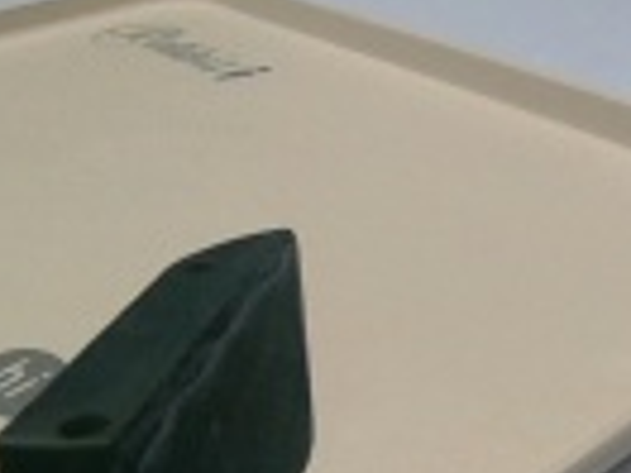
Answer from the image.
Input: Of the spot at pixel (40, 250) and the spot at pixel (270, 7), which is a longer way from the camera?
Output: The spot at pixel (270, 7)
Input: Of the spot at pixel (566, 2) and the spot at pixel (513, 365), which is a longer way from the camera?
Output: The spot at pixel (566, 2)
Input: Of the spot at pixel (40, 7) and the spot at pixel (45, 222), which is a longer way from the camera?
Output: The spot at pixel (40, 7)
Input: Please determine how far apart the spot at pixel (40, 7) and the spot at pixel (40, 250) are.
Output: 219 mm
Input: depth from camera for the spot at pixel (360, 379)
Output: 221 mm
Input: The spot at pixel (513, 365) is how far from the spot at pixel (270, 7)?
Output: 282 mm
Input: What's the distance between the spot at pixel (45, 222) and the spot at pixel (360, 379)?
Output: 129 mm
